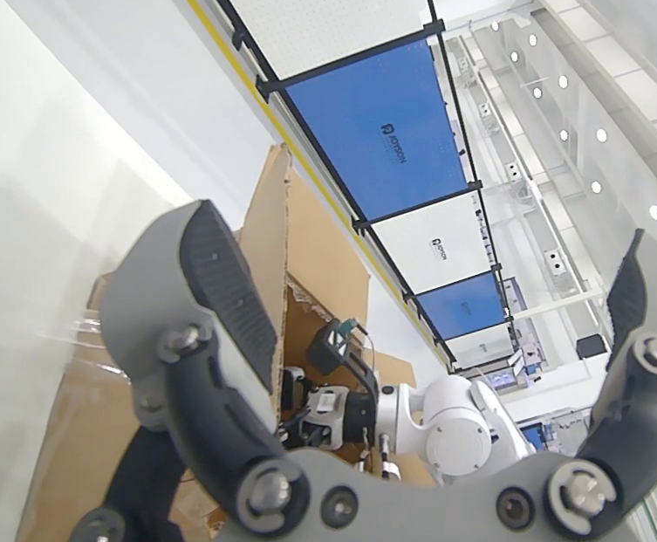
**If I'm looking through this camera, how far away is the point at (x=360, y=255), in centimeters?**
360.9

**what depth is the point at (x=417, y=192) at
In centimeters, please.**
333.9

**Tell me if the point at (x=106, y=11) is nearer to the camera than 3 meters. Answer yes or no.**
Yes

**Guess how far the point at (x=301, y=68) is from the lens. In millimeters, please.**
2454

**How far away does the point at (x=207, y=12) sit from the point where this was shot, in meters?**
2.154

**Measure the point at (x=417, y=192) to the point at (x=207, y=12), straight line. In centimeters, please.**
193.5

